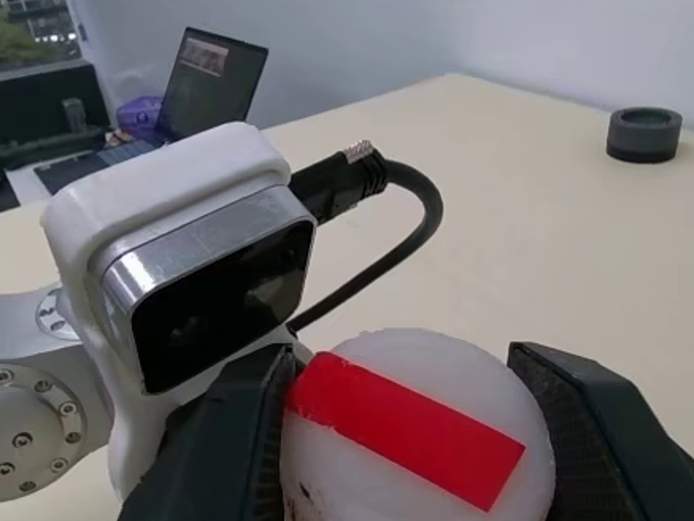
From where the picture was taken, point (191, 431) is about 3 inches away.
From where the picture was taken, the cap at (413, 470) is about 3 inches away.
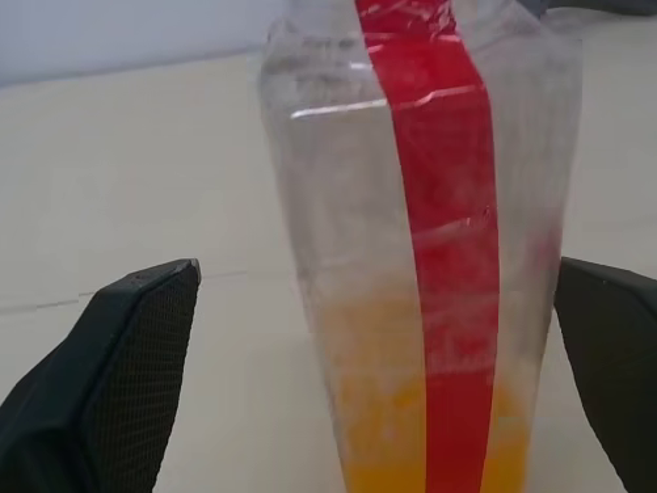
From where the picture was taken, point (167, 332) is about 3 inches away.
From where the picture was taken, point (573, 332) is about 3 inches away.
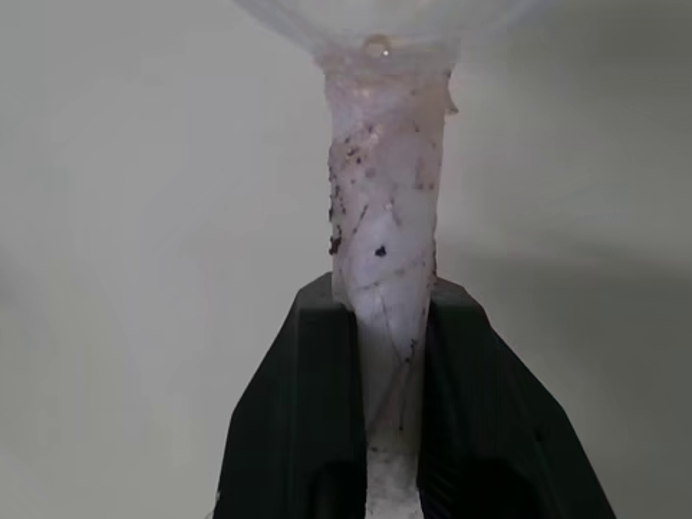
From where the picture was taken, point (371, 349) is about 3 inches away.
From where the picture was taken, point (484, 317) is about 3 inches away.
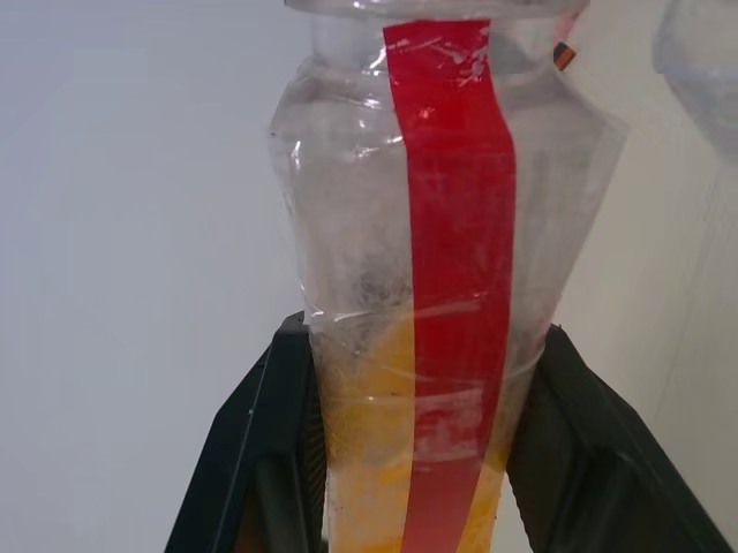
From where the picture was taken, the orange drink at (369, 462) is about 3 inches away.
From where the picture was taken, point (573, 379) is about 3 inches away.
